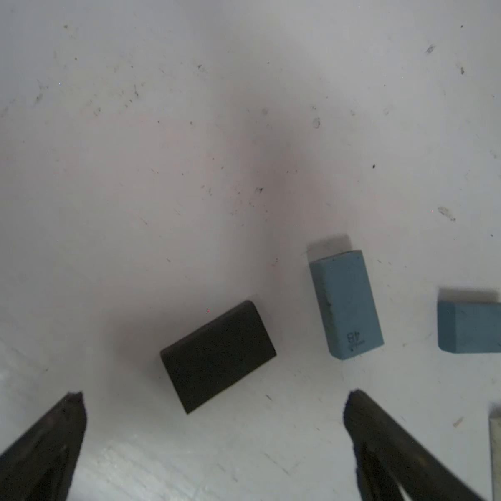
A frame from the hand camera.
Q: How far from the camera would you say the blue eraser @ <339, 274> is?
A) 23.9 centimeters B) 43.2 centimeters C) 13.2 centimeters
A: C) 13.2 centimeters
Q: Give me the width of the black rectangular eraser @ <206, 362>, please. Answer in cm.
A: 2.6 centimeters
Q: Does the blue eraser @ <339, 274> fit in 1.4 centimeters of space side to side?
A) No B) Yes
A: A) No
Q: longest dimension the black rectangular eraser @ <206, 362>
A) 4.4 centimeters B) 2.7 centimeters
A: A) 4.4 centimeters
Q: Using depth, how far is the black rectangular eraser @ <206, 362> from the blue eraser @ <339, 274>?
A) 7.2 centimeters B) 14.1 centimeters
A: A) 7.2 centimeters
